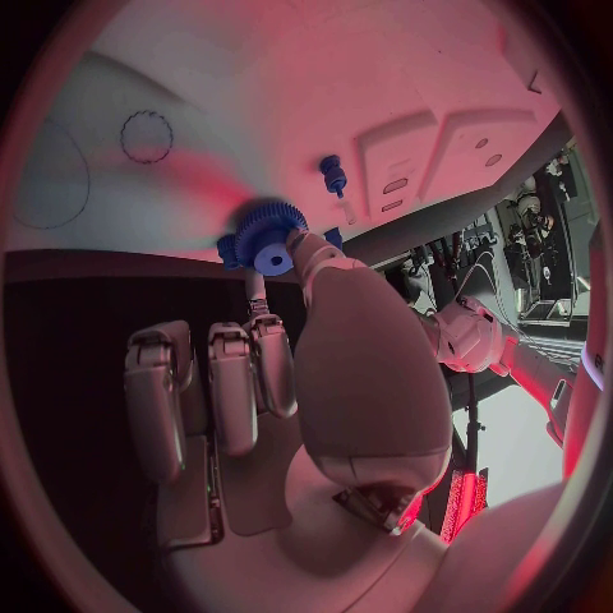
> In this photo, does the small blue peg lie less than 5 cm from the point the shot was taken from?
No
